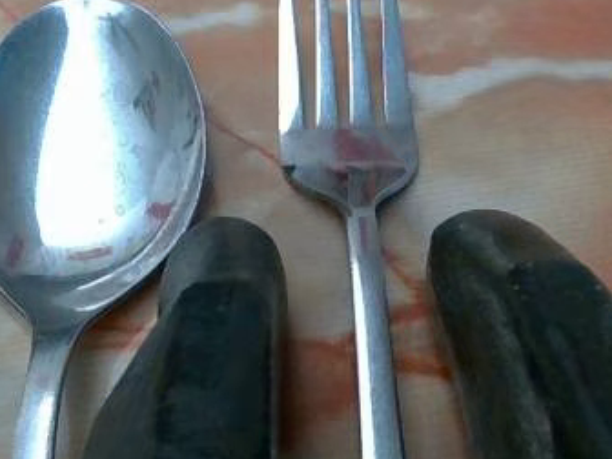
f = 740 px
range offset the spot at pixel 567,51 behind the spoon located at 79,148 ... 0.038 m.
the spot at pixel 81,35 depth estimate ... 0.120 m.
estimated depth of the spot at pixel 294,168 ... 0.127 m.
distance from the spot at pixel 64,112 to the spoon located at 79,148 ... 0.007 m.
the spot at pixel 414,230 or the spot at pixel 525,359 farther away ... The spot at pixel 414,230.
